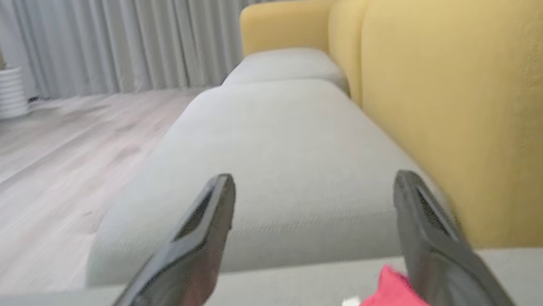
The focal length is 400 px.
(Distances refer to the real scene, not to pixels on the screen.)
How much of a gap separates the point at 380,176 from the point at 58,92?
382.7cm

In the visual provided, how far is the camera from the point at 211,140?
85.2 centimetres

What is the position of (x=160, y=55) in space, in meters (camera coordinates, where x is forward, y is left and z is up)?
(3.635, 0.988, 0.874)

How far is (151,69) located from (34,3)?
109.7 centimetres

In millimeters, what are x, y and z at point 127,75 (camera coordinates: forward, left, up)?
(3700, 1295, 695)

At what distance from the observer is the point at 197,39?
358.2 centimetres

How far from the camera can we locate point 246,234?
0.561m

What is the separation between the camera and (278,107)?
1.086 metres

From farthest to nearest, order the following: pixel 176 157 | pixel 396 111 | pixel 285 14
pixel 285 14 → pixel 396 111 → pixel 176 157

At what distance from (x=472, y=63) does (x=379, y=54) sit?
657mm

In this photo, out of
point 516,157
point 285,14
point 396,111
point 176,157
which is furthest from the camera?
point 285,14

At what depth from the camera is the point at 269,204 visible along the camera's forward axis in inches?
23.22

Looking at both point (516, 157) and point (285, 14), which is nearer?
point (516, 157)

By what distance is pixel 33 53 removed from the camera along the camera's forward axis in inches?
144.39

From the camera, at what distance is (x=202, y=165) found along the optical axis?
0.731 meters

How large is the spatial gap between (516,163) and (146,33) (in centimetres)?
356.8

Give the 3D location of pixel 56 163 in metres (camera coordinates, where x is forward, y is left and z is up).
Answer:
(2.013, 1.039, -0.051)

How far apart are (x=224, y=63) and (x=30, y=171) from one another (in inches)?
80.41

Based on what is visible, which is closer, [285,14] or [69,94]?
[285,14]

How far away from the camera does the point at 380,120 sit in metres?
1.177

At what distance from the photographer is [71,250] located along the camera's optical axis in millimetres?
1226

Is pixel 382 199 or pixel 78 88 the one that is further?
pixel 78 88

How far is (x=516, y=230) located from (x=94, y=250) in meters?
0.589
